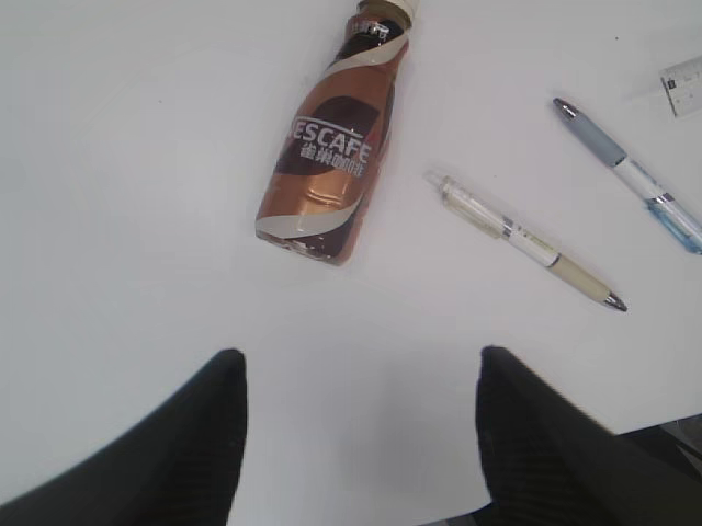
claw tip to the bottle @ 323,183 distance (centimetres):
17.8
